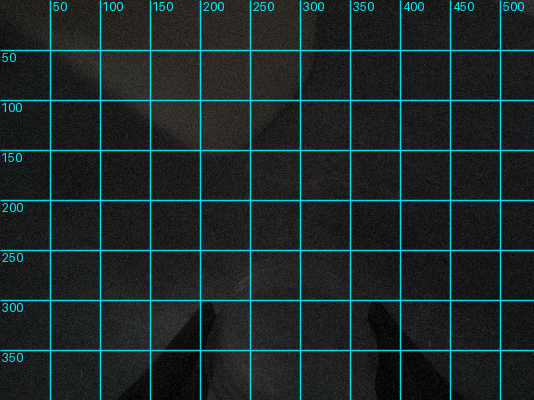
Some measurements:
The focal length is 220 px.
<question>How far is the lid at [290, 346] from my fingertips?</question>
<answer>Approximately 1.6cm</answer>
